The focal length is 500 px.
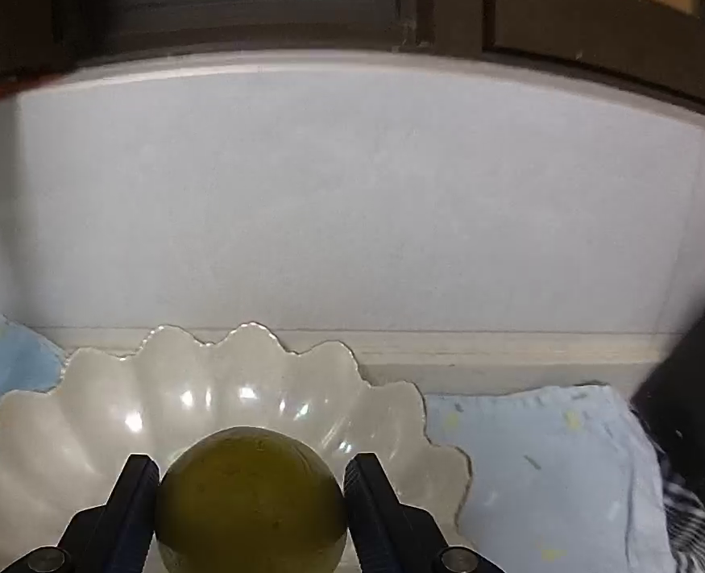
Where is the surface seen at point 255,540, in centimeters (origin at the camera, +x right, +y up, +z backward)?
(-1.9, -5.4, -9.5)

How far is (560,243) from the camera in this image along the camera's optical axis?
0.349 meters

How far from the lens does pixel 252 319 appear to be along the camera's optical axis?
1.179 ft

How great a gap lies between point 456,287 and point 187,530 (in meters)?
0.291

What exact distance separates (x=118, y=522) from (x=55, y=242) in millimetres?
299

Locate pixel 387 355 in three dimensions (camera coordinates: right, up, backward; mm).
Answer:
(27, -51, -371)

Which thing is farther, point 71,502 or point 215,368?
point 215,368

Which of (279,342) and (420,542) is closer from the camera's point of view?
(420,542)

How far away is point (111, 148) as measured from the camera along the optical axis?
0.945 feet

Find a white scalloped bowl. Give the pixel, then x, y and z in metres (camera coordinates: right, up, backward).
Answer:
(85, 421), at (-0.178, -0.091, -0.291)

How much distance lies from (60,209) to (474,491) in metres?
0.344

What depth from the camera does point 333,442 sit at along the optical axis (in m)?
0.309

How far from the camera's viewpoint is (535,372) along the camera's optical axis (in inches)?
15.04

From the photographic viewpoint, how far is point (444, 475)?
0.247 m

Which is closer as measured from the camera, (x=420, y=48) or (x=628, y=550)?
(x=628, y=550)

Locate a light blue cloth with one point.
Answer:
(552, 470)

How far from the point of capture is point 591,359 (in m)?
0.386

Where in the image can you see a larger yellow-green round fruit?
[250, 522]

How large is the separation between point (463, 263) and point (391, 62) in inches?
5.76

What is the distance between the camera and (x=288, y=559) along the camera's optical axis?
9.6 centimetres
